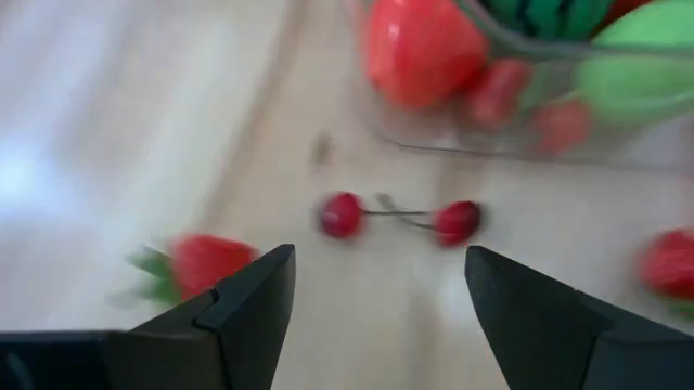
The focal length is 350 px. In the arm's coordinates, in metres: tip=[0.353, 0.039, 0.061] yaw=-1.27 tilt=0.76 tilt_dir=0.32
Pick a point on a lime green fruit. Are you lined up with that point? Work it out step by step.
Lime green fruit: pixel (634, 87)
Where the gripper would land, going straight down: (375, 288)
Error right in the image ≈ 0.108 m
Error up in the image ≈ 0.073 m
Image right, in the arm's axes = (cos(yaw), sin(yaw)) = (cos(-1.27), sin(-1.27)) = (0.296, -0.955)
Image up, in the arm's axes = (-sin(yaw), cos(yaw)) = (0.955, 0.296)
Move = error right × image right + error up × image up = 0.108 × (0.296, -0.955) + 0.073 × (0.955, 0.296) = (0.102, -0.082) m
Target = tip + move = (0.353, 0.039) + (0.102, -0.082) = (0.455, -0.043) m
Length of the move = √(0.102² + (-0.082)²) = 0.131 m
Lined up (within 0.02 m)? 0.131 ≥ 0.02, so no
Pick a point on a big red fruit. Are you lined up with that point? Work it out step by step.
Big red fruit: pixel (425, 43)
Where the gripper would land, going straight down: (375, 288)
Error right in the image ≈ 0.022 m
Error up in the image ≈ 0.091 m
Image right, in the arm's axes = (cos(yaw), sin(yaw)) = (cos(-1.27), sin(-1.27)) = (0.296, -0.955)
Image up, in the arm's axes = (-sin(yaw), cos(yaw)) = (0.955, 0.296)
Move = error right × image right + error up × image up = 0.022 × (0.296, -0.955) + 0.091 × (0.955, 0.296) = (0.093, 0.006) m
Target = tip + move = (0.353, 0.039) + (0.093, 0.006) = (0.446, 0.045) m
Length of the move = √(0.093² + 0.006²) = 0.093 m
Lined up (within 0.02 m)? 0.093 ≥ 0.02, so no
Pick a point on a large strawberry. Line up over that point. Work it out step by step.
Large strawberry: pixel (206, 259)
Where the gripper would land, going straight down: (375, 288)
Error right in the image ≈ -0.069 m
Error up in the image ≈ 0.008 m
Image right, in the arm's axes = (cos(yaw), sin(yaw)) = (cos(-1.27), sin(-1.27)) = (0.296, -0.955)
Image up, in the arm's axes = (-sin(yaw), cos(yaw)) = (0.955, 0.296)
Move = error right × image right + error up × image up = -0.069 × (0.296, -0.955) + 0.008 × (0.955, 0.296) = (-0.013, 0.068) m
Target = tip + move = (0.353, 0.039) + (-0.013, 0.068) = (0.340, 0.107) m
Length of the move = √((-0.013)² + 0.068²) = 0.069 m
Lined up already (within 0.02 m)? 0.069 ≥ 0.02, so no
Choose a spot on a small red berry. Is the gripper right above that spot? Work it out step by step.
Small red berry: pixel (341, 207)
Where the gripper would land, going straight down: (375, 288)
Error right in the image ≈ -0.014 m
Error up in the image ≈ 0.032 m
Image right, in the arm's axes = (cos(yaw), sin(yaw)) = (cos(-1.27), sin(-1.27)) = (0.296, -0.955)
Image up, in the arm's axes = (-sin(yaw), cos(yaw)) = (0.955, 0.296)
Move = error right × image right + error up × image up = -0.014 × (0.296, -0.955) + 0.032 × (0.955, 0.296) = (0.026, 0.023) m
Target = tip + move = (0.353, 0.039) + (0.026, 0.023) = (0.379, 0.062) m
Length of the move = √(0.026² + 0.023²) = 0.035 m
Lined up (within 0.02 m)? 0.035 ≥ 0.02, so no
